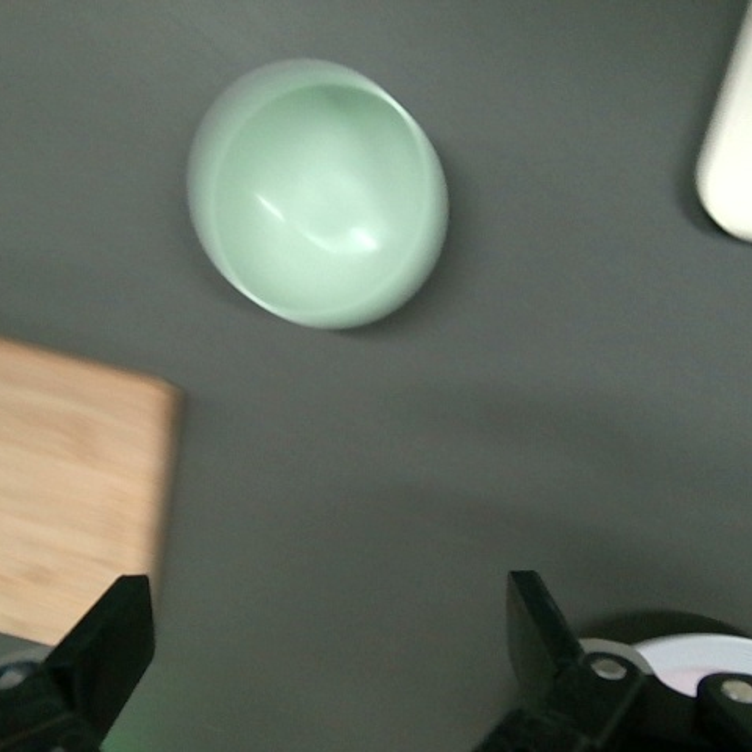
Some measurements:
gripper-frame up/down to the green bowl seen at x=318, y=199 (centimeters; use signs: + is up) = +15.7
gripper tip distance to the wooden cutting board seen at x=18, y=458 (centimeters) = 37.3
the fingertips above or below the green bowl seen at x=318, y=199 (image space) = below
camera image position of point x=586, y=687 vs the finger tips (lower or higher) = lower
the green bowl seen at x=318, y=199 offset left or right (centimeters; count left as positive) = +2.2
